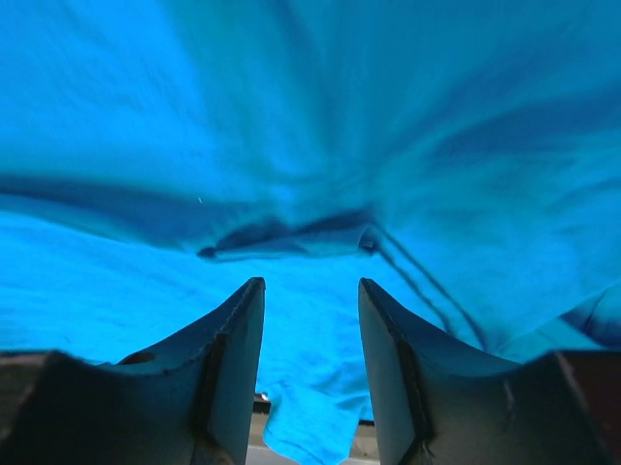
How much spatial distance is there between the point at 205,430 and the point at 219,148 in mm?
104

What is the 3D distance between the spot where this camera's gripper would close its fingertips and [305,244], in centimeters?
2.2

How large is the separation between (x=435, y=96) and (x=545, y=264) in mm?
96

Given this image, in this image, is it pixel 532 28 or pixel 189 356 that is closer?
pixel 189 356

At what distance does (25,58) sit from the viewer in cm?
12.8

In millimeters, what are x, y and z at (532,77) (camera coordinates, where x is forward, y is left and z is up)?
(109, -63, 46)

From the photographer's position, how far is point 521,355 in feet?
0.753

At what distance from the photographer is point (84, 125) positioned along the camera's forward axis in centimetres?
14.6

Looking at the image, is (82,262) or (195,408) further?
(82,262)

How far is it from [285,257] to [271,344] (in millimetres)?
116

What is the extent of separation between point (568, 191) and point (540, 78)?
1.79 inches

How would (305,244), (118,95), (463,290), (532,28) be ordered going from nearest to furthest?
(532,28) < (118,95) < (305,244) < (463,290)

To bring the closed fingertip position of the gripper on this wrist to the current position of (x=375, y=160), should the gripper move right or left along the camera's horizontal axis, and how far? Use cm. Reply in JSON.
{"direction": "right", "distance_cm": 2.4}

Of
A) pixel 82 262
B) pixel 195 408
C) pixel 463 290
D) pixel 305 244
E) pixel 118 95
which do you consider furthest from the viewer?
pixel 82 262

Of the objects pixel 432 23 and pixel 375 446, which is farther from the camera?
pixel 375 446

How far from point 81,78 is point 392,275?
15.0 centimetres

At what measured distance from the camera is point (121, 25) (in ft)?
0.379

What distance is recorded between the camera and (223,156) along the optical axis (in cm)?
14.8

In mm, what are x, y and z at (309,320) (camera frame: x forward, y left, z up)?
(231, 3, -51)

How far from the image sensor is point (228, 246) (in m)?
0.171

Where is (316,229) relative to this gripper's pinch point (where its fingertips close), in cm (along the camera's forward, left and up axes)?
(1.9, -0.3, 2.3)

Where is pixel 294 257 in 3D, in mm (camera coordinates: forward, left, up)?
(174, 9, -9)

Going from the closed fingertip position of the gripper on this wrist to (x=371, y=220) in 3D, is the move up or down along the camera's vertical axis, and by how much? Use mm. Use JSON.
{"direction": "up", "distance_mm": 26}

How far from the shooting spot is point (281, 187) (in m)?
0.154

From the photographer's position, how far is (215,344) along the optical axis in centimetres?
8.4

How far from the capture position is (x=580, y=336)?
202 millimetres

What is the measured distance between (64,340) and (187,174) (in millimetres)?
248
